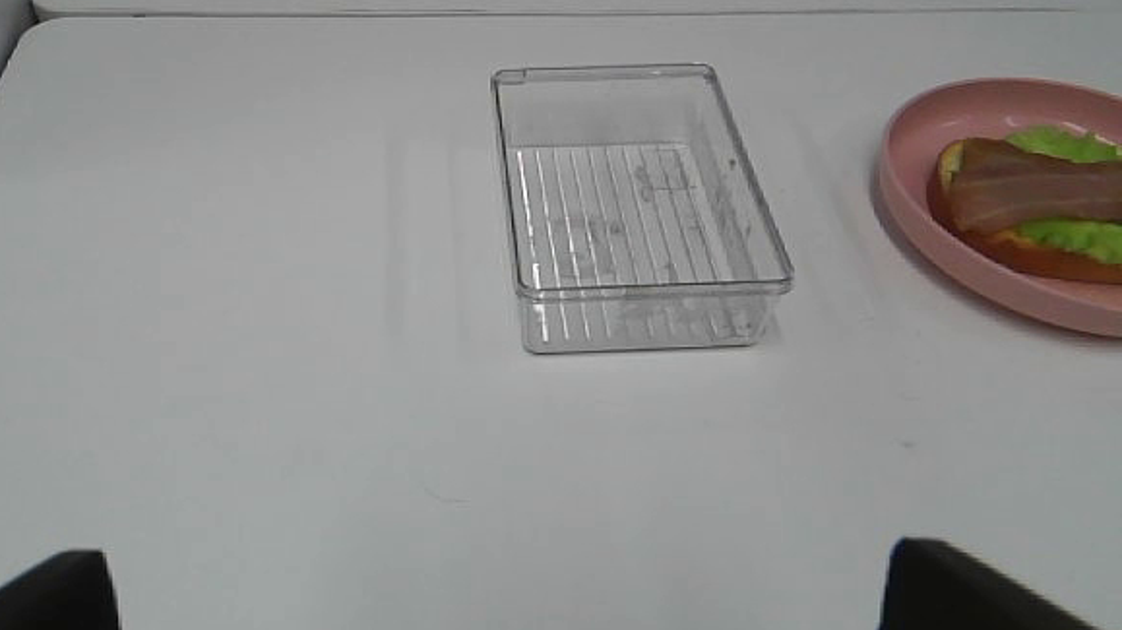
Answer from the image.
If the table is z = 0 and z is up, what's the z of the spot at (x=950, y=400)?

0.0 centimetres

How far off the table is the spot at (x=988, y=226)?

2.5 centimetres

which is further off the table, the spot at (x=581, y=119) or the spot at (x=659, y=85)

the spot at (x=659, y=85)

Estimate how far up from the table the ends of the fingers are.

24.5 centimetres

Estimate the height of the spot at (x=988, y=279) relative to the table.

1.8 centimetres

